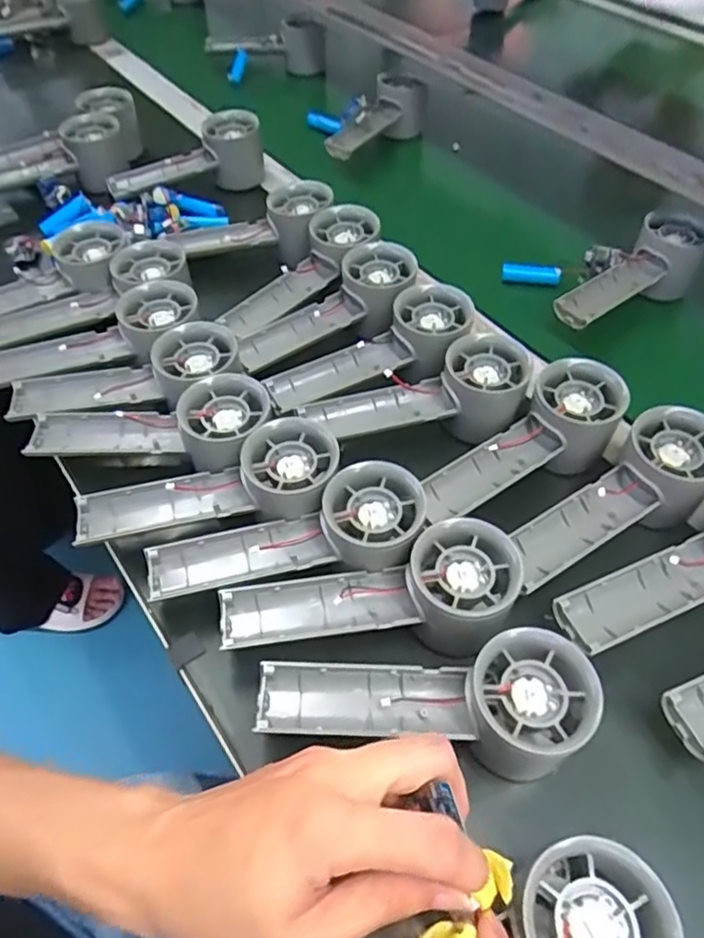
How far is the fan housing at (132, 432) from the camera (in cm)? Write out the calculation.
Edge pixels: (23, 453), (270, 394)
Real size ~ 16.5 cm
Size in pixels = sqrt((270 - 23)**2 + (453 - 394)**2) = 254 px
Focal length ~ 630 px
Depth = focal length * real size / size in pixels = 630 * 16.5 / 254 = 40.9 cm
